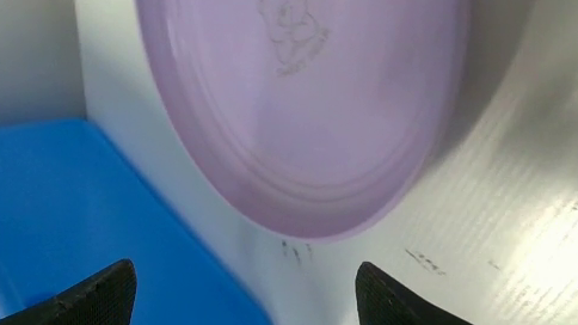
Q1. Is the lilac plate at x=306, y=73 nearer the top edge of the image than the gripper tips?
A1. Yes

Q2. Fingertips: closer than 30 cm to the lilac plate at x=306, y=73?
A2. Yes

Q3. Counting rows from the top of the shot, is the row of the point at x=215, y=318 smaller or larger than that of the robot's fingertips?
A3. Larger

